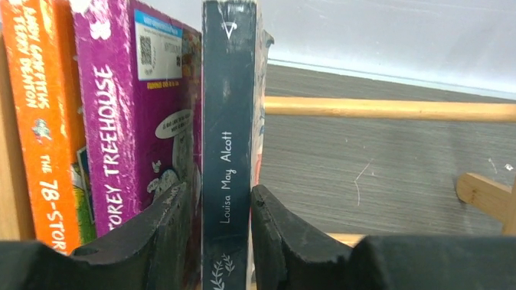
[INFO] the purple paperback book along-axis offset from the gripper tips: 40 mm
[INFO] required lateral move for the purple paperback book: Left
